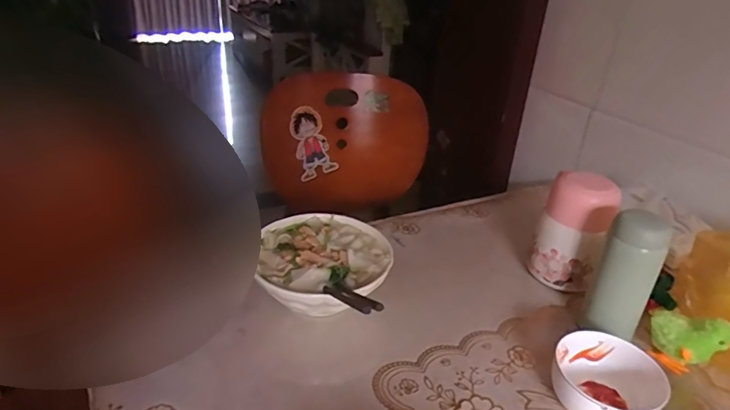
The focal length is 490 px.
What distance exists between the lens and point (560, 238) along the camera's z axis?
64.6 centimetres

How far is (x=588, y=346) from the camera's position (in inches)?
21.37

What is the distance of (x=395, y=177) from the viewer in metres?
1.281

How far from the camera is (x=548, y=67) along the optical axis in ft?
3.428

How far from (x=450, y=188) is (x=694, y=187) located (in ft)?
1.867

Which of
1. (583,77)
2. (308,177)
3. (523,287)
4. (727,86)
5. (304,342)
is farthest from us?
(308,177)

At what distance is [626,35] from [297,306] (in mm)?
821

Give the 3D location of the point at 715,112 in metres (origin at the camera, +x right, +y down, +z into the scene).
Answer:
(0.601, -0.159, 0.839)

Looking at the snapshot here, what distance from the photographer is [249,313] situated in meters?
0.603

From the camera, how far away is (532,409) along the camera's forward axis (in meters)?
0.506

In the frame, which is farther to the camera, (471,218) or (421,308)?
(471,218)

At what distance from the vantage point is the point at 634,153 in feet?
3.066

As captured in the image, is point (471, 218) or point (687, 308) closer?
point (687, 308)

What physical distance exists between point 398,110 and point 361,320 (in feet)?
2.397

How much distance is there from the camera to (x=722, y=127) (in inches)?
32.69

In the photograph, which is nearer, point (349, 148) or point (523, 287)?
point (523, 287)

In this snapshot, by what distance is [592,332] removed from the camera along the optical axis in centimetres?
54.0

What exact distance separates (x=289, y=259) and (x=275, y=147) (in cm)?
60.0

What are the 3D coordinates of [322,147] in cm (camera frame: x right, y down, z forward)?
(-10.6, -14.3, 121.7)

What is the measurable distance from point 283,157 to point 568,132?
0.643m

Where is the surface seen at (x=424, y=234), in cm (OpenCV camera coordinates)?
(9.9, 4.8, 81.1)

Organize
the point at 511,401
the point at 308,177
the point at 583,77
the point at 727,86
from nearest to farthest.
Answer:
the point at 511,401 < the point at 727,86 < the point at 583,77 < the point at 308,177

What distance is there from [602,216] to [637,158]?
39.8 centimetres
